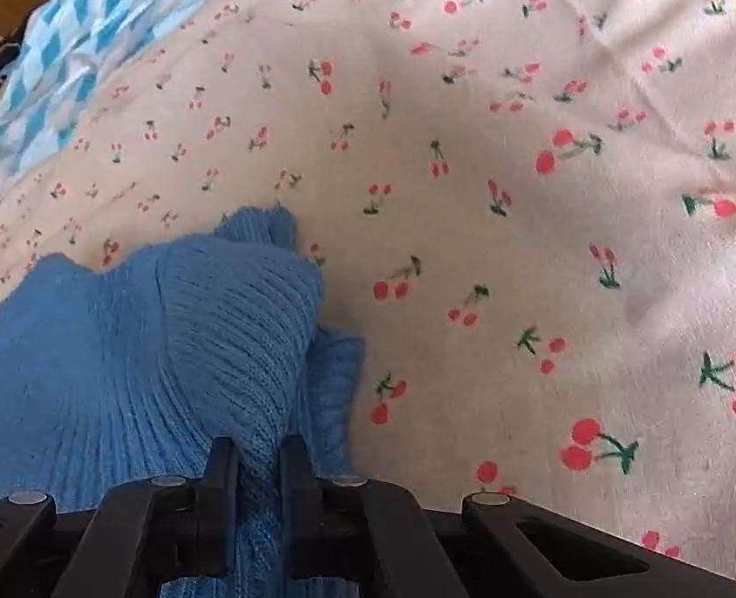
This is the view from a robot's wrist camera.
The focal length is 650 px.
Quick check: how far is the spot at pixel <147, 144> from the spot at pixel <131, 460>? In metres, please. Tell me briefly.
~0.261 m
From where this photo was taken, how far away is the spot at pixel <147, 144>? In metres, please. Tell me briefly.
0.354 m from the camera.
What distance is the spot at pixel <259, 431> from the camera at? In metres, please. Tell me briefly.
The camera is 0.128 m from the spot at pixel <259, 431>.
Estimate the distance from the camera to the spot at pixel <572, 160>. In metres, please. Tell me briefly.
0.151 m or so.
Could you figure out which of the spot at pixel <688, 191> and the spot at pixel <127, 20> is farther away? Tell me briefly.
Farther: the spot at pixel <127, 20>
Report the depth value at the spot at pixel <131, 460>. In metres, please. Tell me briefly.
It's about 0.139 m away.
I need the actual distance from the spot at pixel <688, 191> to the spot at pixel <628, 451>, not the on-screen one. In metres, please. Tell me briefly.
approx 0.057 m
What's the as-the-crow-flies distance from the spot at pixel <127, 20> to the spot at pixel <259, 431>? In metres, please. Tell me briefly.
About 0.634 m.
